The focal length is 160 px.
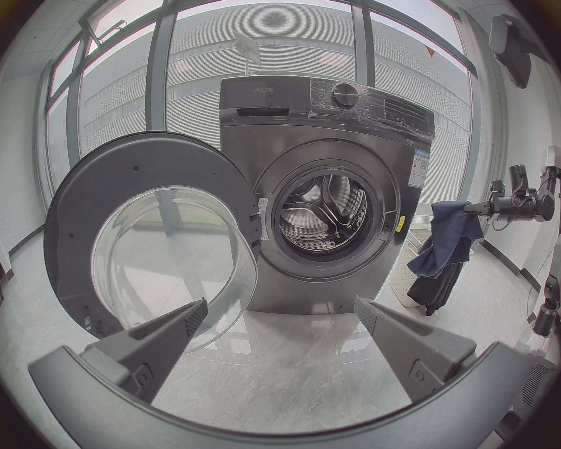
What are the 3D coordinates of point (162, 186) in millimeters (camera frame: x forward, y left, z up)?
(192, 172, 55)

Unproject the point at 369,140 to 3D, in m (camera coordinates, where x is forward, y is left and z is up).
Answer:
(0.323, -0.218, 0.203)

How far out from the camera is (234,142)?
0.341 metres

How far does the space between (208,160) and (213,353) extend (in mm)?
648

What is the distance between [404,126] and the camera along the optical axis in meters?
0.288

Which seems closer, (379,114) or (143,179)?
(143,179)

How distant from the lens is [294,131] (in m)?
0.324

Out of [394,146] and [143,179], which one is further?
[394,146]

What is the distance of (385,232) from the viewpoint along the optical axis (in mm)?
447

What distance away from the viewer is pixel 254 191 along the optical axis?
0.401 metres

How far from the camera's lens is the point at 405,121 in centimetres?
28.5

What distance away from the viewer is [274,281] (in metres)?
0.545

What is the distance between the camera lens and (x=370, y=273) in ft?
1.712

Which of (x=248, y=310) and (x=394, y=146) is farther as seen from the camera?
(x=248, y=310)

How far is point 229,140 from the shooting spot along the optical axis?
33.9 cm

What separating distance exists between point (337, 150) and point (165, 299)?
1.608 ft

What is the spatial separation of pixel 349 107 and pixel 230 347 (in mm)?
838

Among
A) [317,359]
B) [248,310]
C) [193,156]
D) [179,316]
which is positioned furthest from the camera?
[248,310]

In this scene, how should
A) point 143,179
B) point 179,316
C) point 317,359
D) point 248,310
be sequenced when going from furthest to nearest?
point 248,310 > point 317,359 > point 143,179 > point 179,316

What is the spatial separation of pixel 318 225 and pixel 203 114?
113.1 cm

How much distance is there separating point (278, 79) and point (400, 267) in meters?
0.952

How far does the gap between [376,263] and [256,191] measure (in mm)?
471

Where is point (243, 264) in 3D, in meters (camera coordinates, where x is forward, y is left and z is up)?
(0.298, 0.072, -0.077)
